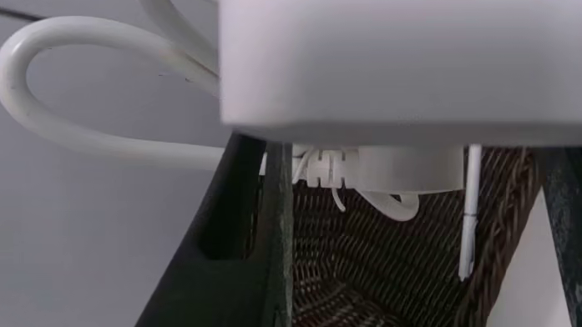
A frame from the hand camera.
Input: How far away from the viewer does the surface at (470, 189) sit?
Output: 37.2 centimeters
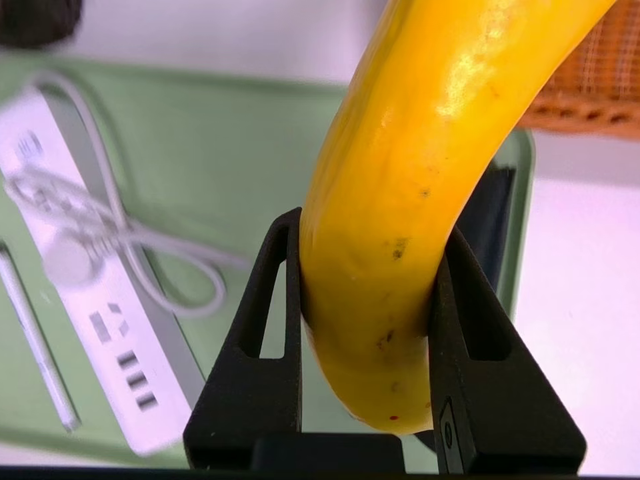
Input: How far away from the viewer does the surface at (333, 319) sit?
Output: 10.0 centimeters
